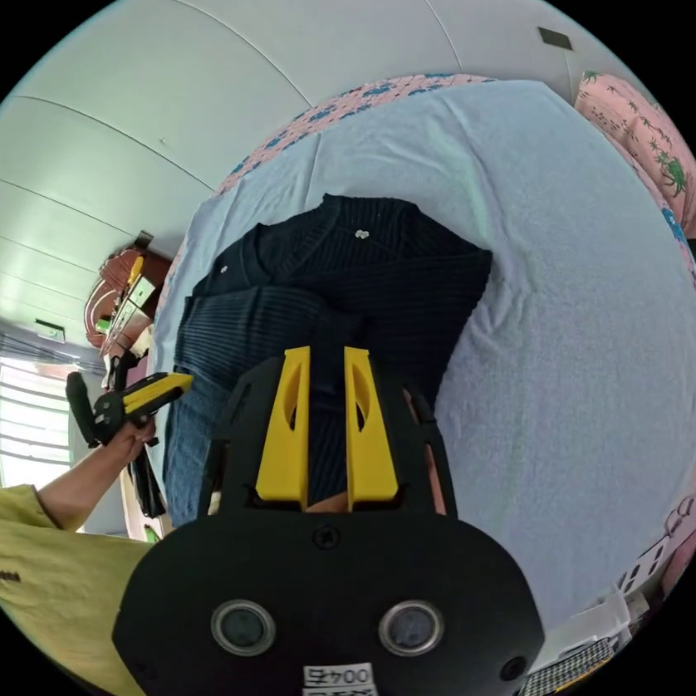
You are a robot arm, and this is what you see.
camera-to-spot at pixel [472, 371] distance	206 millimetres
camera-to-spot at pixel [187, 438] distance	401 millimetres
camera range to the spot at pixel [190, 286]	582 millimetres
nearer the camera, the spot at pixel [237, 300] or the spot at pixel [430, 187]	the spot at pixel [430, 187]
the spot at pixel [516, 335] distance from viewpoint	192 millimetres
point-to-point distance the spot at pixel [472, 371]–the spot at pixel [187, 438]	538 millimetres
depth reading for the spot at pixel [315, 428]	263 millimetres
